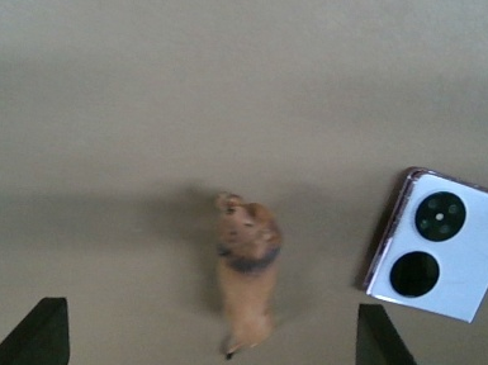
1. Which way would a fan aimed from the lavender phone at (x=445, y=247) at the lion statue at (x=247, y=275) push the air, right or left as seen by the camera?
Left.
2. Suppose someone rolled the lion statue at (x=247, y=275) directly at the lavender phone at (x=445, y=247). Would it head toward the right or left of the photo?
Right.
